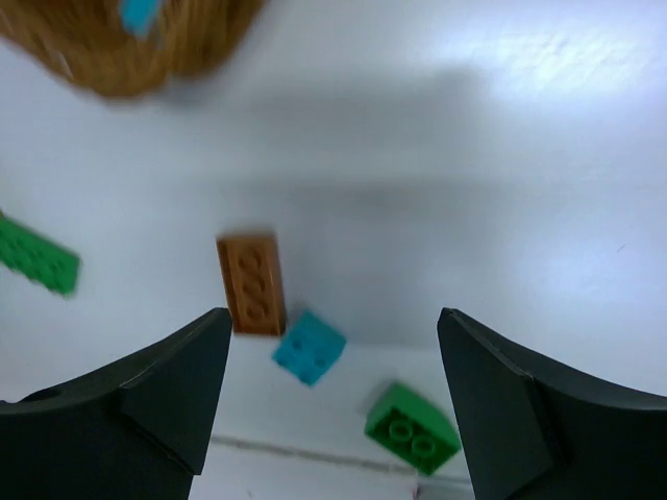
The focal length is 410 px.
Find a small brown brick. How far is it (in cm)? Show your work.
Position in the image: (248, 255)
Endpoints: (245, 235), (258, 333)
Apparent size = sqrt((258 - 245)^2 + (333 - 235)^2) = 99 px
Actual size: about 6.2 cm
Distance from the camera = focal length * actual size / apparent size = 410 * 6.2 / 99 = 25.7 cm
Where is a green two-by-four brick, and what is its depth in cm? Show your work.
Position in the image: (403, 422)
Endpoints: (376, 403), (451, 455)
Apparent size = sqrt((451 - 376)^2 + (455 - 403)^2) = 91 px
Actual size: about 5.2 cm
Distance from the camera = focal length * actual size / apparent size = 410 * 5.2 / 91 = 23.4 cm
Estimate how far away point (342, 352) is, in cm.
25.5
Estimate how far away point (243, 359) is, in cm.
27.6
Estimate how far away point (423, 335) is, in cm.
23.7
